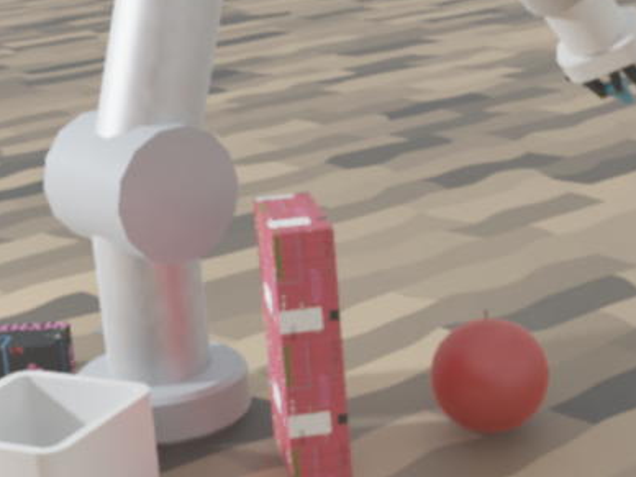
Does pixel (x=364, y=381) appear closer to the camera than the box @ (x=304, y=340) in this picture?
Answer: no
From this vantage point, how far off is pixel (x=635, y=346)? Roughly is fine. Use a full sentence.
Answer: The distance between the lens and pixel (x=635, y=346) is 1137 millimeters.
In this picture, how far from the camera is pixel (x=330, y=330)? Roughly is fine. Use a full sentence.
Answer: From the lens, pixel (x=330, y=330) is about 918 millimeters away.
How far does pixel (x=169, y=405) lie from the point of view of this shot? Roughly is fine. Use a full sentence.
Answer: Pixel (x=169, y=405) has a depth from the camera of 1019 millimeters.
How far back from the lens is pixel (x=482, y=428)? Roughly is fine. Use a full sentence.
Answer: Pixel (x=482, y=428) has a depth from the camera of 987 millimeters.
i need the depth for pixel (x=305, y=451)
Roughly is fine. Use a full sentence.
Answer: Measured from the camera, pixel (x=305, y=451) is 937 millimeters away.
